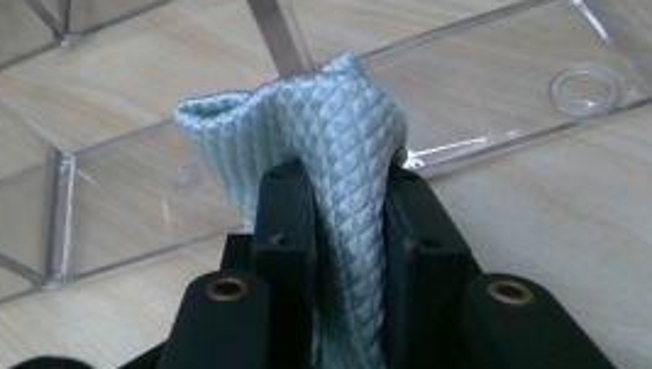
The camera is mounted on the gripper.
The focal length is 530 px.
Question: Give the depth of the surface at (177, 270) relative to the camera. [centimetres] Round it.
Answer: I'd estimate 13 centimetres.

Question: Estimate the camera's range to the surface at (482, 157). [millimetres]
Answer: The surface at (482, 157) sits about 132 millimetres away.

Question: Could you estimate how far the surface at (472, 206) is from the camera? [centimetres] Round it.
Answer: Estimated at 13 centimetres.

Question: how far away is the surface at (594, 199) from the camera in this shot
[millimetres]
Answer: Estimated at 121 millimetres.

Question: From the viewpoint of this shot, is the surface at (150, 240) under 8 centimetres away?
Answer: No.

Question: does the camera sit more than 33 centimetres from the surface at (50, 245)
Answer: No.

